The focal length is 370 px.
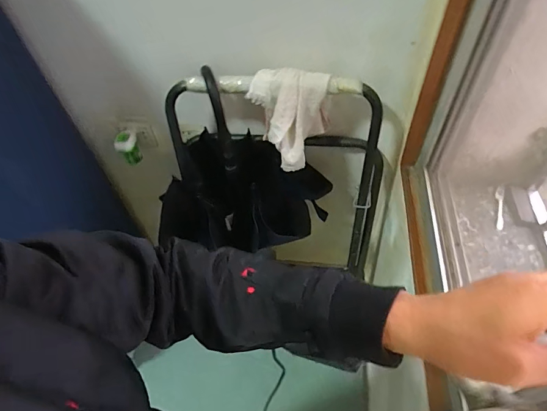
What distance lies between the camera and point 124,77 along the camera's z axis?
1.043 m

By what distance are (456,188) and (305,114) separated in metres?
0.370

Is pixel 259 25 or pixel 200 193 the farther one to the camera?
pixel 200 193

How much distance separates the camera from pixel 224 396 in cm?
144.8

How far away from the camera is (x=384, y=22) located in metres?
0.804

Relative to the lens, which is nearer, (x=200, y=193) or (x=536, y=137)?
(x=536, y=137)

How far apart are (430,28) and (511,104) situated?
0.229 meters

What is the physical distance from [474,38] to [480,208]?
403 millimetres

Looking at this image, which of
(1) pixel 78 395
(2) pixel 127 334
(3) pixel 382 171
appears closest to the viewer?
(1) pixel 78 395

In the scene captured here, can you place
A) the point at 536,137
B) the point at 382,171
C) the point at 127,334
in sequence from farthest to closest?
the point at 382,171 → the point at 536,137 → the point at 127,334

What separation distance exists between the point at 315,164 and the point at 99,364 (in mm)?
880

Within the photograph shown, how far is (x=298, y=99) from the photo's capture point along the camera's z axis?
0.815 m

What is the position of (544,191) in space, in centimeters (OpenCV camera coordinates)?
(61.4, -3.3, 84.4)

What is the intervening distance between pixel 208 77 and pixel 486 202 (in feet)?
2.281

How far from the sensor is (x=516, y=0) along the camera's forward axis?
51.7 cm

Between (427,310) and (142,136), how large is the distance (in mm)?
1018

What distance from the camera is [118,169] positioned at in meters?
1.106

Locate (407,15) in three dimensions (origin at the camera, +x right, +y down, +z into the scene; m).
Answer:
(0.285, -0.403, 0.792)

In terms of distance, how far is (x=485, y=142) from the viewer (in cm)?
79.1

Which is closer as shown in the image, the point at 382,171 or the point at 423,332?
the point at 423,332

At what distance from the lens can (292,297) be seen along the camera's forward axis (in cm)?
30.6

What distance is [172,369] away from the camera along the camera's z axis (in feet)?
4.798

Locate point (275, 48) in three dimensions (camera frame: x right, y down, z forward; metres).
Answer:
(0.005, -0.370, 0.877)
